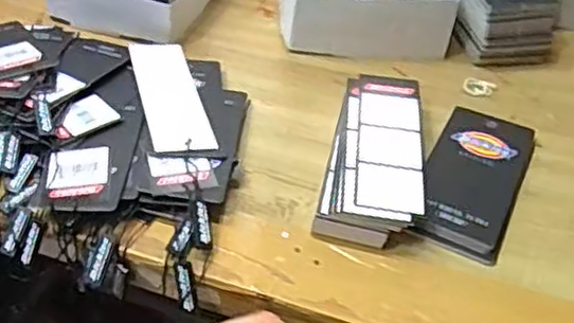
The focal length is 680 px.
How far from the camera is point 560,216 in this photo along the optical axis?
40.6 cm

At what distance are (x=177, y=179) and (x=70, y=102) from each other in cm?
10.1

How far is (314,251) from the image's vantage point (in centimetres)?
37.1

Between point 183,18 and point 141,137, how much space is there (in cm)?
13.5

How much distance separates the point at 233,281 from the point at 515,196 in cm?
17.2

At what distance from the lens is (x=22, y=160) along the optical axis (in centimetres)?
38.9

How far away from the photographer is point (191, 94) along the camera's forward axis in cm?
44.3

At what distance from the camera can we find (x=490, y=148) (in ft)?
1.42

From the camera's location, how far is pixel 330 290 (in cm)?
35.5

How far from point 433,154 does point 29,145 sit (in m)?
0.24

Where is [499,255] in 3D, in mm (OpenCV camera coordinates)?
(111, 49, 385)

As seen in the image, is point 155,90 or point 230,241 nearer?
point 230,241

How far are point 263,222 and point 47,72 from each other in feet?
0.60

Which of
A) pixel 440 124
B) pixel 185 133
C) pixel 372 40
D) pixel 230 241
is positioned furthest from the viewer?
pixel 372 40

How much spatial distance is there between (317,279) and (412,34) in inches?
8.46

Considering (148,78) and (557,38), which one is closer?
(148,78)

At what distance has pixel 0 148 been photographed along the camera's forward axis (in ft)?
1.28

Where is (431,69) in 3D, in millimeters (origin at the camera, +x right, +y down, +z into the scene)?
(102, -67, 503)

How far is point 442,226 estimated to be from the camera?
0.38 m

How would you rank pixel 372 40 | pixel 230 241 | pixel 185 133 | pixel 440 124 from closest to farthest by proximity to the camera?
pixel 230 241
pixel 185 133
pixel 440 124
pixel 372 40

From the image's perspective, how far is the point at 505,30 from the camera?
49.2 cm

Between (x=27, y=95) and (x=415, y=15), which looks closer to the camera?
(x=27, y=95)

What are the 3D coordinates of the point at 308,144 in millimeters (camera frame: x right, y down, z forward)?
(13, -11, 438)
